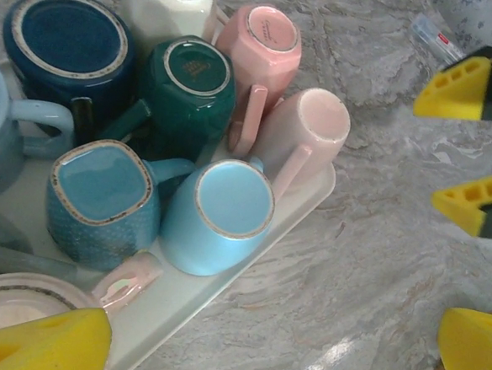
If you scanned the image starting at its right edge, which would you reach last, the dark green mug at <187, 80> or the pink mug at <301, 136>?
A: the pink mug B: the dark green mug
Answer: B
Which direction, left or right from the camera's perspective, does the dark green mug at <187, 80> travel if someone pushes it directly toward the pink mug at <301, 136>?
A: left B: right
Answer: B
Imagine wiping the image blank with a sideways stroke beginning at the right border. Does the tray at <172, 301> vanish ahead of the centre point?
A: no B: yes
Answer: A
